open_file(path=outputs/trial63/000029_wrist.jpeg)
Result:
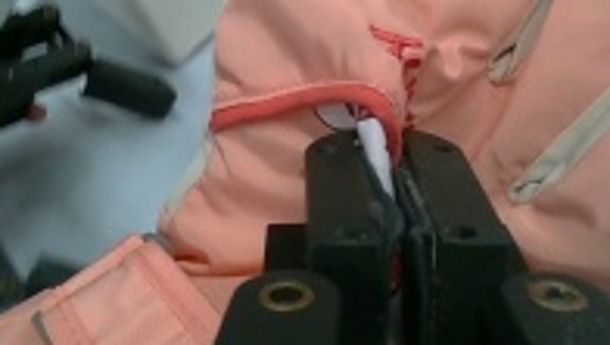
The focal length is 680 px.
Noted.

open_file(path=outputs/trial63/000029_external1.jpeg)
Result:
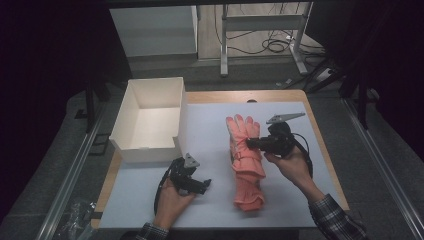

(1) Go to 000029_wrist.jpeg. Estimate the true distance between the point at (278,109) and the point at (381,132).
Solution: 1.5 cm
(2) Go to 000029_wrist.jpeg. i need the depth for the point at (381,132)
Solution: 9.6 cm
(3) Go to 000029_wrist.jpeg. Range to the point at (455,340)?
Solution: 7.6 cm
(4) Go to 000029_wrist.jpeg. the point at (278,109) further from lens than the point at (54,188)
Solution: No
